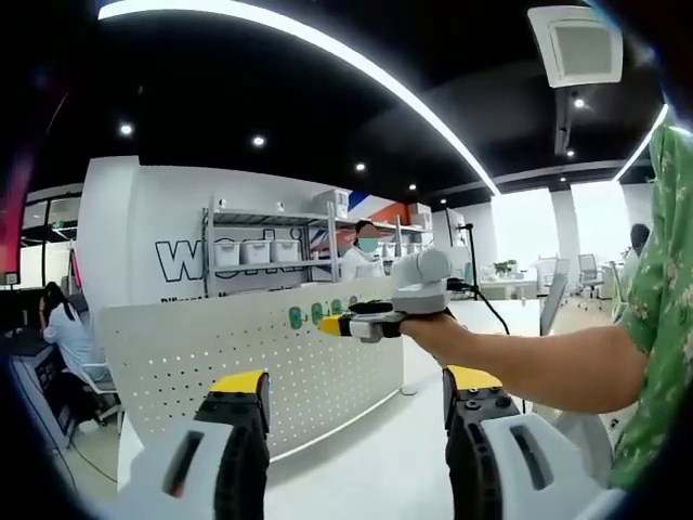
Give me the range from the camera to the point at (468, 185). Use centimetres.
453.4 centimetres.
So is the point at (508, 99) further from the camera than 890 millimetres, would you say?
Yes.
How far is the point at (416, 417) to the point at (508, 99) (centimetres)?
322.6 centimetres.
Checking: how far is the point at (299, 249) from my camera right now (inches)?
127.3 inches.
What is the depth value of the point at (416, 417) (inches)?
19.1 inches.
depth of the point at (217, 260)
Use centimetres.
193.1 centimetres.
